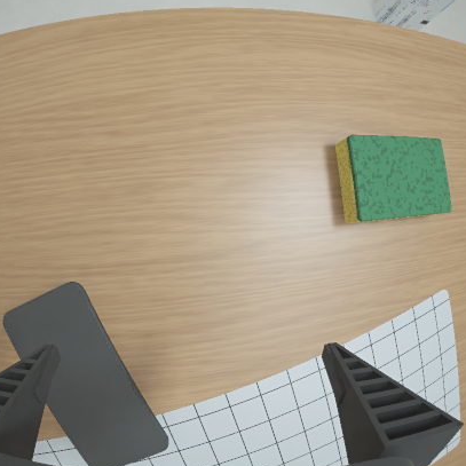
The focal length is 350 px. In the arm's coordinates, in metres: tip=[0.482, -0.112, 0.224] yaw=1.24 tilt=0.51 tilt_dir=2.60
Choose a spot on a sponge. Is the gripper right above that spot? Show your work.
Sponge: at (392, 178)
Spot straight below the gripper: (178, 303)
Offset right in the picture ~ 0.171 m
Offset up in the picture ~ 0.093 m
Picture right, in the arm's axes = (cos(yaw), sin(yaw)) = (cos(1.24), sin(1.24)) = (0.325, 0.946)
Picture up, in the arm's axes = (-sin(yaw), cos(yaw)) = (-0.946, 0.325)
Move = offset right * picture right + offset up * picture up = 0.171 * (0.325, 0.946) + 0.093 * (-0.946, 0.325) = (-0.032, 0.192) m
Target = tip + move = (0.482, -0.112) + (-0.032, 0.192) = (0.450, 0.080) m
Length of the move = sqrt((-0.032)**2 + 0.192**2) = 0.195 m
Lined up (within 0.02 m)? 0.195 >= 0.02, so no
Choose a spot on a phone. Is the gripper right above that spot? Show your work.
Phone: at (87, 379)
Spot straight below the gripper: (178, 303)
Offset right in the picture ~ -0.072 m
Offset up in the picture ~ -0.059 m
Picture right, in the arm's axes = (cos(yaw), sin(yaw)) = (cos(1.24), sin(1.24)) = (0.325, 0.946)
Picture up, in the arm's axes = (-sin(yaw), cos(yaw)) = (-0.946, 0.325)
Move = offset right * picture right + offset up * picture up = -0.072 * (0.325, 0.946) + (-0.059) * (-0.946, 0.325) = (0.032, -0.087) m
Target = tip + move = (0.482, -0.112) + (0.032, -0.087) = (0.514, -0.199) m
Length of the move = sqrt(0.032**2 + (-0.087)**2) = 0.093 m
Lined up (within 0.02 m)? 0.093 >= 0.02, so no
